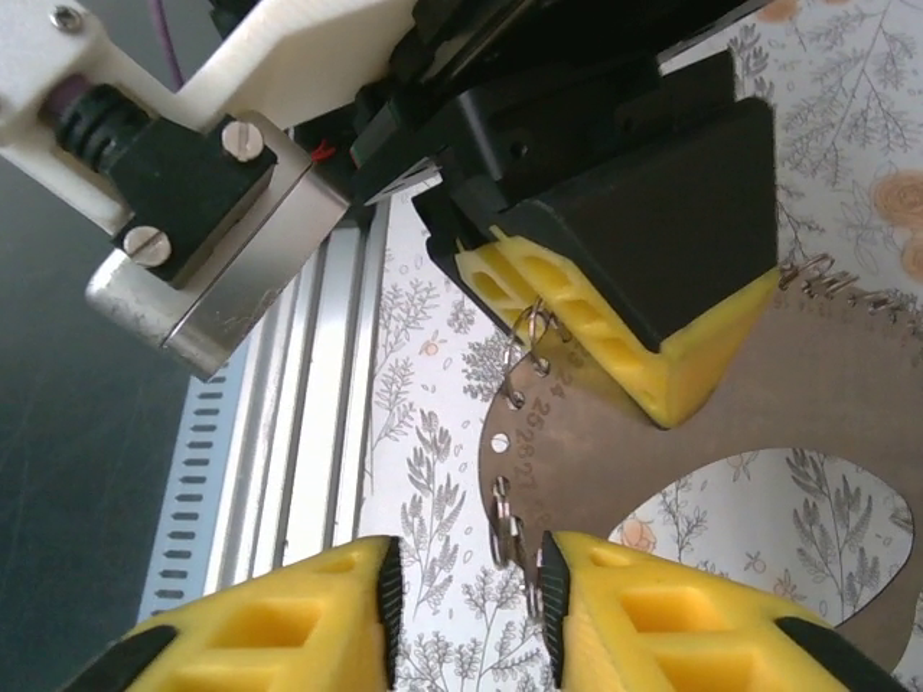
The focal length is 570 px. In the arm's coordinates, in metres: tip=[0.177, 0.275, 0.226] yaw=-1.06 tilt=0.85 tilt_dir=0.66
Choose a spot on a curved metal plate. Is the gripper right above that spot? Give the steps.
Curved metal plate: at (825, 378)
Where the gripper would land: (493, 564)
Offset right in the picture ≈ 0.090 m
Offset up in the picture ≈ 0.046 m
Picture right, in the arm's axes = (cos(yaw), sin(yaw)) = (cos(-1.06), sin(-1.06)) = (0.489, -0.872)
Picture up, in the arm's axes = (-sin(yaw), cos(yaw)) = (0.872, 0.489)
Move = offset right × picture right + offset up × picture up = 0.090 × (0.489, -0.872) + 0.046 × (0.872, 0.489) = (0.084, -0.056) m
Goal = tip + move = (0.177, 0.275) + (0.084, -0.056) = (0.261, 0.219) m
Length of the move = √(0.084² + (-0.056)²) = 0.101 m
Lined up (within 0.02 m)? 0.101 ≥ 0.02, so no
